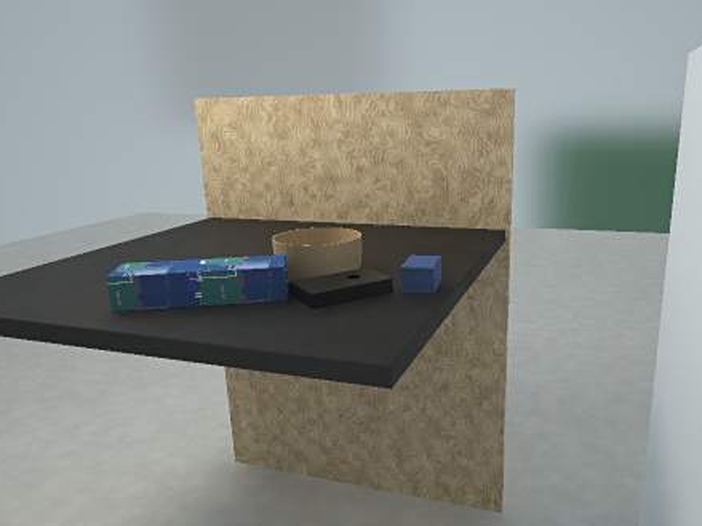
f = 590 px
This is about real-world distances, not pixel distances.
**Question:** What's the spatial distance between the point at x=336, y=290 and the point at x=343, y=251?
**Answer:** 11.3 centimeters.

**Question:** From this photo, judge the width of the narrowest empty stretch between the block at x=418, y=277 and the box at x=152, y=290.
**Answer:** 17.3 centimeters.

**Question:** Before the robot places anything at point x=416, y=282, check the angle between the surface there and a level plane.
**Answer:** 90°.

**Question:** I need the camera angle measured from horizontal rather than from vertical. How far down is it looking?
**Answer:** 14°.

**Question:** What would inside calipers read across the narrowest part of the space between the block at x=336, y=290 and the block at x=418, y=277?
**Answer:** 1.3 centimeters.

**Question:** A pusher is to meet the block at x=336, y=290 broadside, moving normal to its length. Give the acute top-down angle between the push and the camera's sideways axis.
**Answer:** 62°.

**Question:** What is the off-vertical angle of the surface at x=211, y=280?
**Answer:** 0°.

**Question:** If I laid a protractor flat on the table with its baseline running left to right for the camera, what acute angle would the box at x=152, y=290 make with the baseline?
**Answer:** 4°.

